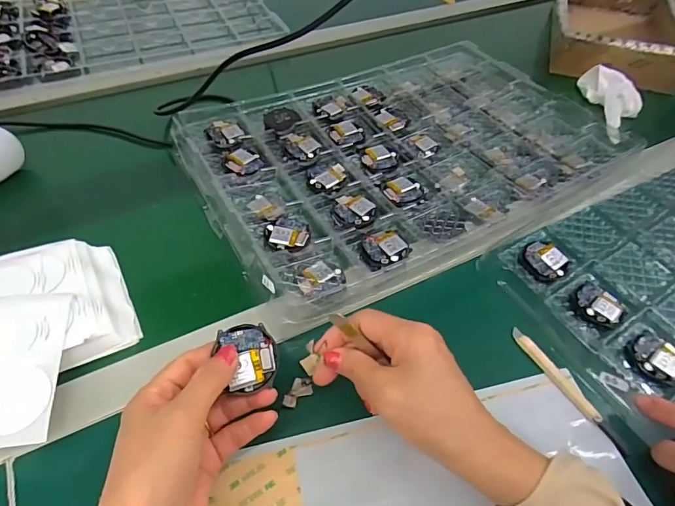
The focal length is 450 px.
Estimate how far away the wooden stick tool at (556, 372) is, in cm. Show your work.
Opposite edges: (512, 329), (600, 422)
Actual size parallel to the image plane ≈ 10.1 cm
Size in pixels = sqrt((600 - 512)^2 + (422 - 329)^2) = 128 px
Depth = focal length * actual size / size in pixels = 450 * 10.1 / 128 = 35.5 cm
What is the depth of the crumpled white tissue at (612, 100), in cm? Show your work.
Opposite edges: (579, 77), (618, 142)
Actual size parallel to the image plane ≈ 10.0 cm
Size in pixels = sqrt((618 - 579)^2 + (142 - 77)^2) = 76 px
Depth = focal length * actual size / size in pixels = 450 * 10.0 / 76 = 59.2 cm
